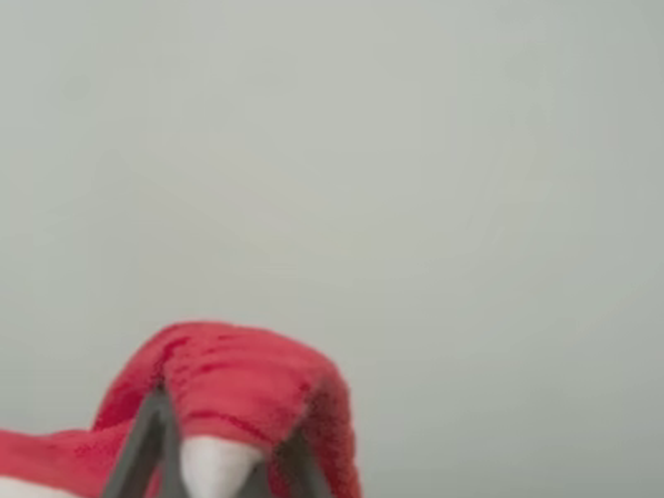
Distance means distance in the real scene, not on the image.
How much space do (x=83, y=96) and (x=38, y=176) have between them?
0.065m

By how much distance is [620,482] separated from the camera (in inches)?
20.08

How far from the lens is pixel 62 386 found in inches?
23.16

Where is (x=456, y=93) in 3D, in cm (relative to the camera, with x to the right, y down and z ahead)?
(6.7, -8.4, 47.8)

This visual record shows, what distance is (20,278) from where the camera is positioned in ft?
1.880

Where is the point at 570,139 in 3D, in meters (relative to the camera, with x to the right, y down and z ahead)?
(0.127, -0.057, 0.470)

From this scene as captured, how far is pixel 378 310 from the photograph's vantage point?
51.9 centimetres

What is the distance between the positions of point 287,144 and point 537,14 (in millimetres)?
152

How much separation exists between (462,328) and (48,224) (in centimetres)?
28.7

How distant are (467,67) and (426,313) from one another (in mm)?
143

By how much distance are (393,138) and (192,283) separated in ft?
0.528

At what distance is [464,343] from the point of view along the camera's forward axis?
51.1 cm

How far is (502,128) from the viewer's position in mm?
476

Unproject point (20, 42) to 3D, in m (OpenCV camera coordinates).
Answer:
(-0.198, -0.131, 0.528)

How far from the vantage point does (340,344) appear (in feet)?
1.739

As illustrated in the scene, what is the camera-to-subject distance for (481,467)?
0.529 m

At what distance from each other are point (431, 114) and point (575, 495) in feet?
0.833

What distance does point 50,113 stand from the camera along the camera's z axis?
1.759ft
